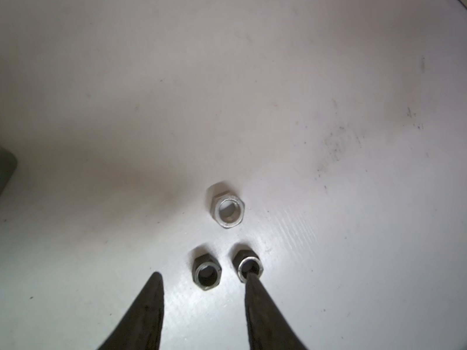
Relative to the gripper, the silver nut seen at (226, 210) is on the right.
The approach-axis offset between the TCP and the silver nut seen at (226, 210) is 63 mm.
